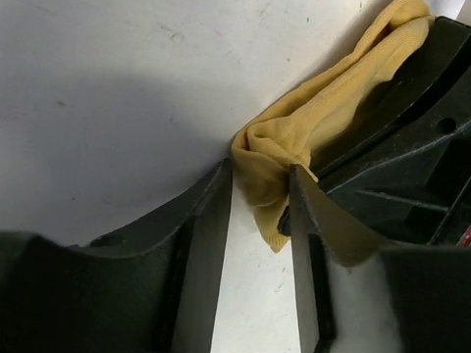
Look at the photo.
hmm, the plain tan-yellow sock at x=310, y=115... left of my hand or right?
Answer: right
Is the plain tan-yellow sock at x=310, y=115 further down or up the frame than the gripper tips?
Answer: up
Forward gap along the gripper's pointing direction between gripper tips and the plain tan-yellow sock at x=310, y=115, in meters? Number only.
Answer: 0.02
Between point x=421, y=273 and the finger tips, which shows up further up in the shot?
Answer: the finger tips
